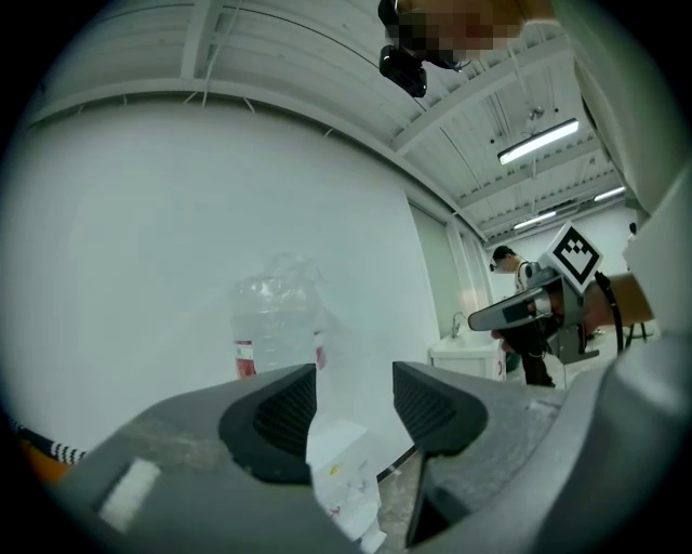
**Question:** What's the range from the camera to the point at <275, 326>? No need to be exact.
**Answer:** About 34 centimetres

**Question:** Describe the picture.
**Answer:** A gripper's dark jaws point toward clear plastic packaging by a white wall, while people stand to the right under ceiling lights, one holding a device with a black-and-white marker.

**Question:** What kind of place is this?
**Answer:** A white-walled indoor workspace

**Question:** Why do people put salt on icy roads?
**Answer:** Salt lowers the freezing point of water, which helps the ice melt.

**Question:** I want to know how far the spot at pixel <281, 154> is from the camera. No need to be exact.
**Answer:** About 86 centimetres

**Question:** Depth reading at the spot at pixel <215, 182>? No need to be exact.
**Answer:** About 60 centimetres

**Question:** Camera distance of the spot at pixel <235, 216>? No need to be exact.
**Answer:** About 64 centimetres

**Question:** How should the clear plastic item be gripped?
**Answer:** Gently, to avoid crushing it

